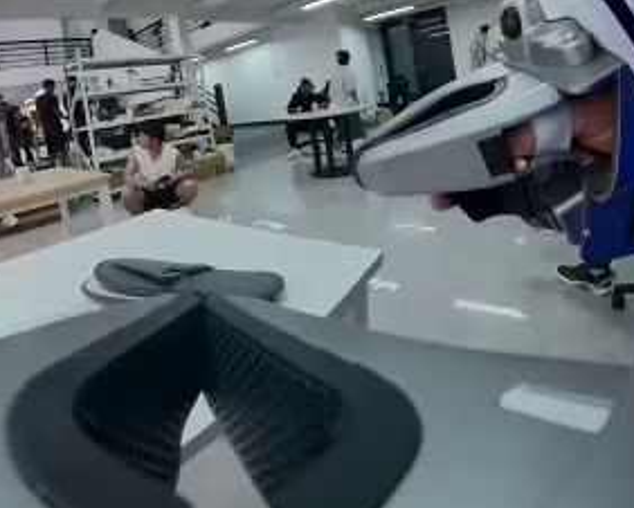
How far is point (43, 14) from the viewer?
2.341 metres

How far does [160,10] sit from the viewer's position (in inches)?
131.64

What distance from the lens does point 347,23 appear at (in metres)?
4.603

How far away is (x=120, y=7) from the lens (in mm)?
2990
